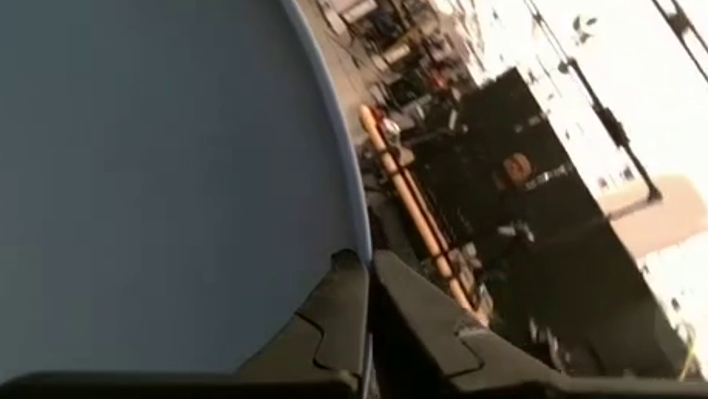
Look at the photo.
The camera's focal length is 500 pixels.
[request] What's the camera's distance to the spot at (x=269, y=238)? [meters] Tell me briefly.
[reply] About 0.12m from the camera.
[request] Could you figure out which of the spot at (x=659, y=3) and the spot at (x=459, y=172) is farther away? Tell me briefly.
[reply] The spot at (x=659, y=3) is more distant.
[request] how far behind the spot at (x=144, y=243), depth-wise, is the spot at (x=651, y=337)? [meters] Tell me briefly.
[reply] That's about 2.33m.
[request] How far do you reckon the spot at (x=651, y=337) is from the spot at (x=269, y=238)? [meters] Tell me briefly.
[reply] About 2.78m, straight-line.
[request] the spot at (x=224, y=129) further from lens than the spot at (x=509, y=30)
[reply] no
